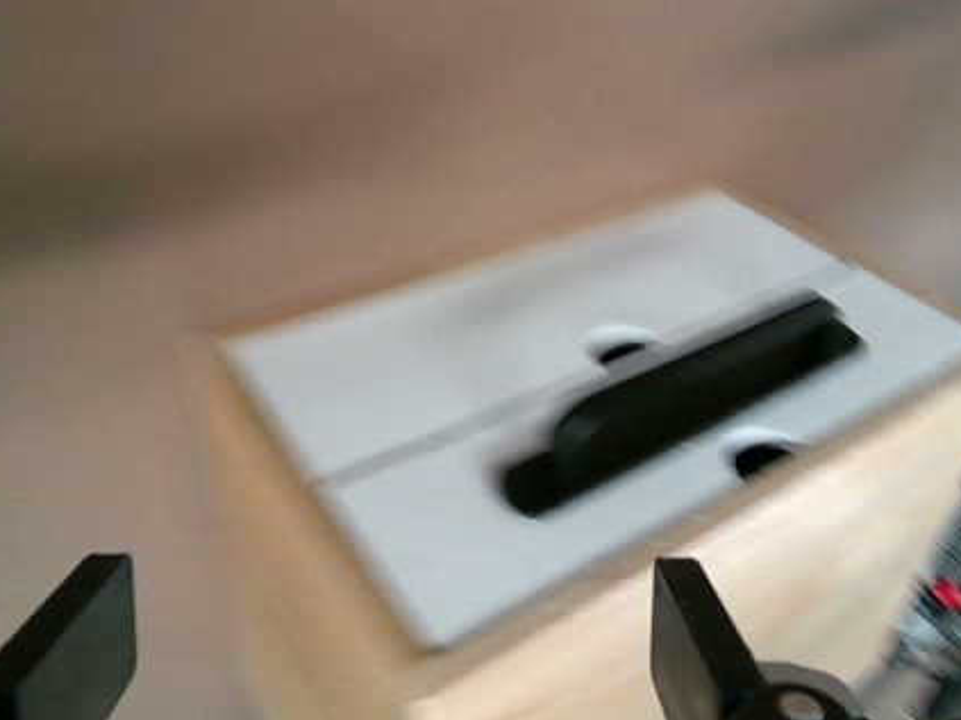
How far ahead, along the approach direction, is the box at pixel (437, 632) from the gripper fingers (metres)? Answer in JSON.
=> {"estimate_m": 0.114}
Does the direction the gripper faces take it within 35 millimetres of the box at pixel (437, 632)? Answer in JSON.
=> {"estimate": false}
